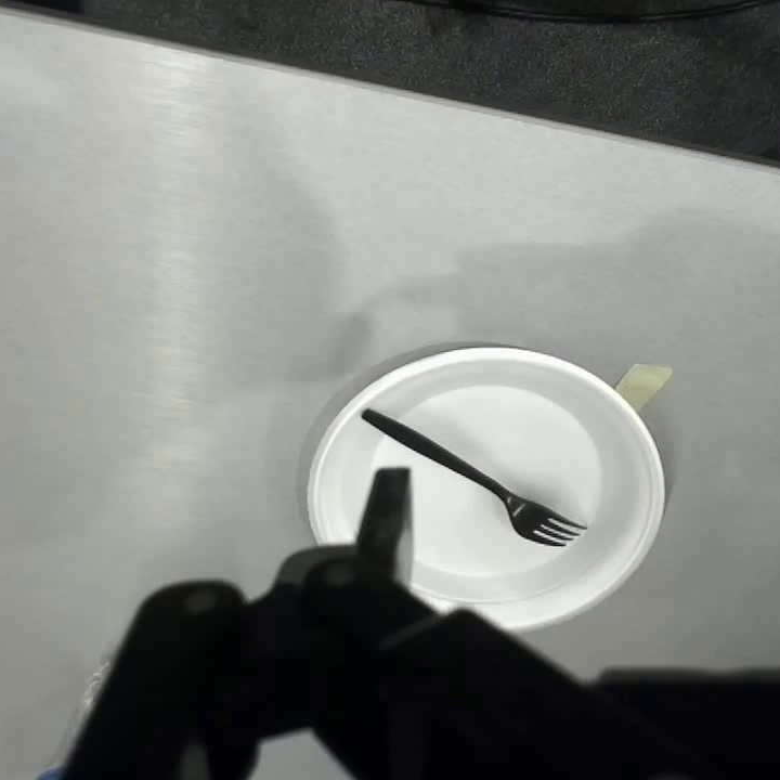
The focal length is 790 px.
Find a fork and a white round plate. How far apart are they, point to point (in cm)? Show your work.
Fork: at (535, 521), depth ≈ 52.3 cm
White round plate: at (506, 404), depth ≈ 49.2 cm
Difference in the image plane ≈ 8.0 cm
Depth difference = 52.3 - 49.2 = 3.1 cm
Total distance = √(difference in the image plane² + depth difference²) = √(8.0² + 3.1²) = 8.6 cm
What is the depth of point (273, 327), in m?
0.473
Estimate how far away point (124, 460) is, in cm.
51.6
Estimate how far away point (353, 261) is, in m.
0.455
